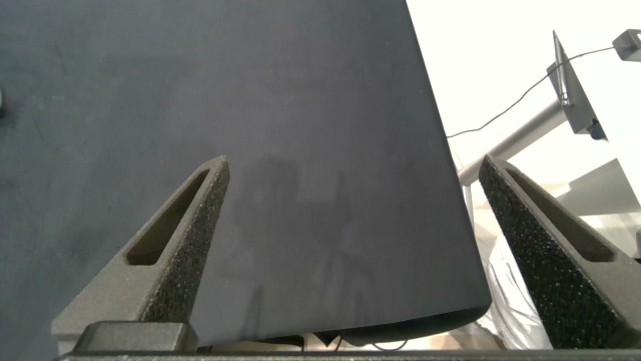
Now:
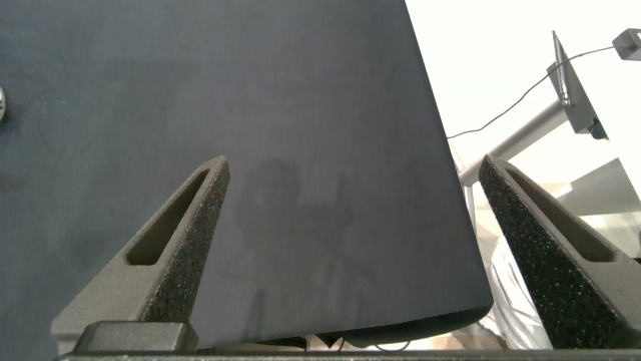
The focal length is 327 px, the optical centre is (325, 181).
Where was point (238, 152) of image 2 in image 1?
[237, 150]
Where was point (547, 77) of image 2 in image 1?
[546, 77]
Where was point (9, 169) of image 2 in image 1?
[5, 165]
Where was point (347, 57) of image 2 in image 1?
[347, 55]
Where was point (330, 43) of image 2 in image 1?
[330, 41]
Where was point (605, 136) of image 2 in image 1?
[604, 137]
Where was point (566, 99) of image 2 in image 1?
[565, 100]
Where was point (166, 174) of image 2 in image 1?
[164, 171]
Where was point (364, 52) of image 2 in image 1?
[364, 50]
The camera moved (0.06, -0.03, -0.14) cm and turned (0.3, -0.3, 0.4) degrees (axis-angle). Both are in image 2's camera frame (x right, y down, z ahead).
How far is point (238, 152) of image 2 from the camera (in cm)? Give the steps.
In image 1: (237, 150)
Lens distortion: small
Corrected for the turn = (237, 150) rotated by (-0.3, 0.3, -0.4) degrees = (239, 152)
Shift in x = 239 - 238 = 1 px, too small to triangulate
Estimated depth: about 38.2 cm
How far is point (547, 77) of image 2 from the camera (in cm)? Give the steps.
In image 1: (546, 77)
Lens distortion: small
Corrected for the turn = (546, 77) rotated by (-0.3, 0.3, -0.4) degrees = (547, 77)
Shift in x = 547 - 547 = 0 px, too small to triangulate
Estimated depth: about 60.2 cm
